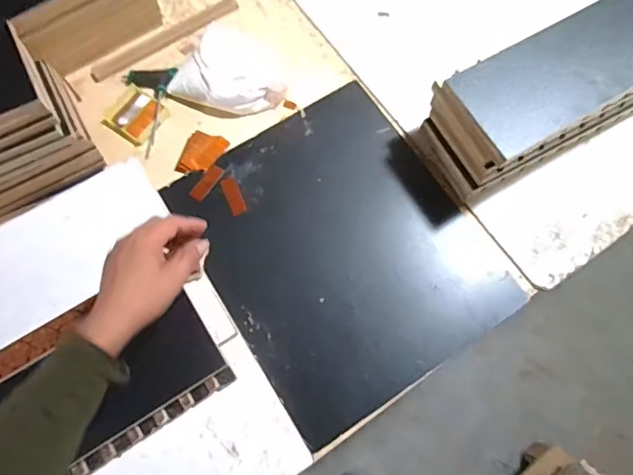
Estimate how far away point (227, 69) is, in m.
0.626
